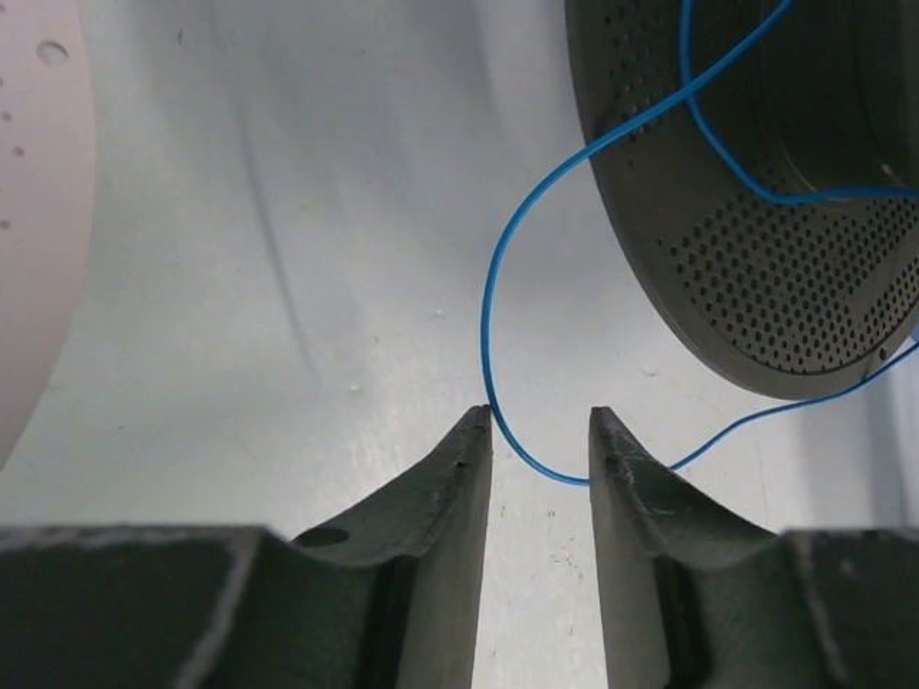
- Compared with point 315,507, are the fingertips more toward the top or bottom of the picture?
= top
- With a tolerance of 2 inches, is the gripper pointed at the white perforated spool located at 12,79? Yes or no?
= no
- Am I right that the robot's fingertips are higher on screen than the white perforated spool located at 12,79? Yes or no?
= no
